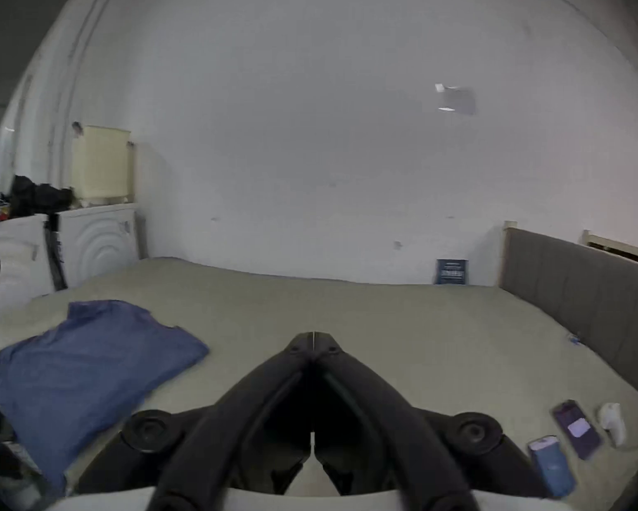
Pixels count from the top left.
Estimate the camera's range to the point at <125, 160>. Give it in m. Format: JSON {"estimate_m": 1.110}
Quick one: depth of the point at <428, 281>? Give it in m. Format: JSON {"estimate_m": 1.142}
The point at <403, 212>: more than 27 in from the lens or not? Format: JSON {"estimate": true}
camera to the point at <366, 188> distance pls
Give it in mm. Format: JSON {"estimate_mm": 1077}
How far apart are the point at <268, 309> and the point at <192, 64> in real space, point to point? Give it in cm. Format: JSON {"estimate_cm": 151.9}
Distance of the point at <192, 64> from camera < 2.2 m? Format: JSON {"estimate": true}
